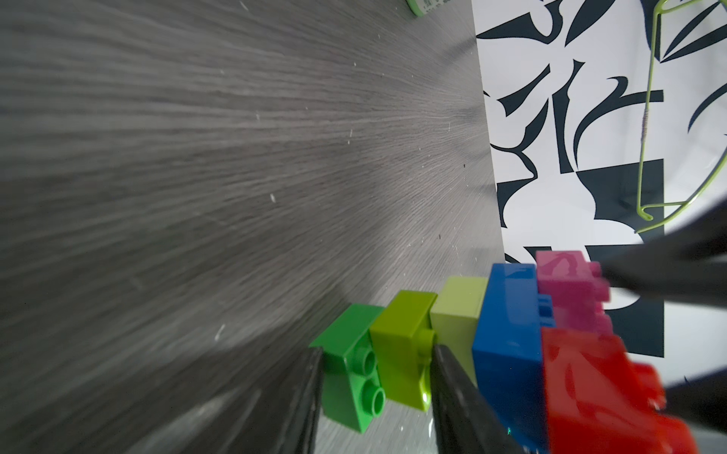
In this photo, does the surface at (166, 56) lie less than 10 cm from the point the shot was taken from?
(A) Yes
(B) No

A

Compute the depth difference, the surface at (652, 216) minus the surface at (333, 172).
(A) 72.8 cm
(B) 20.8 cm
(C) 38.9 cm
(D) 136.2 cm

C

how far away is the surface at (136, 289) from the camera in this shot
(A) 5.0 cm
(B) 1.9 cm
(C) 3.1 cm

A

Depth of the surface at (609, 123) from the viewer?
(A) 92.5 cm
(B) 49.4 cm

B

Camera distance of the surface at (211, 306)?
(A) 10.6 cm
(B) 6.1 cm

B

